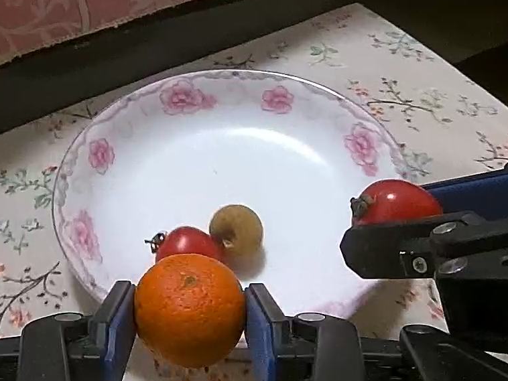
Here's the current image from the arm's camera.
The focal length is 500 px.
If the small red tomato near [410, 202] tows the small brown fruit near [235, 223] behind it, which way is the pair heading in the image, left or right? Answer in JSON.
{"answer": "right"}
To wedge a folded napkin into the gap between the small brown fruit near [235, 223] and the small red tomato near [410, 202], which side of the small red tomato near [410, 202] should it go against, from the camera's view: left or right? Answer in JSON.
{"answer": "left"}
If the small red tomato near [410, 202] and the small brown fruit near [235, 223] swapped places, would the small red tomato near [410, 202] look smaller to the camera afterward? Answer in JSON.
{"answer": "yes"}
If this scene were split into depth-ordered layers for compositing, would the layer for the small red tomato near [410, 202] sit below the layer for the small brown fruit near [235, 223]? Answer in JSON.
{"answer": "no"}
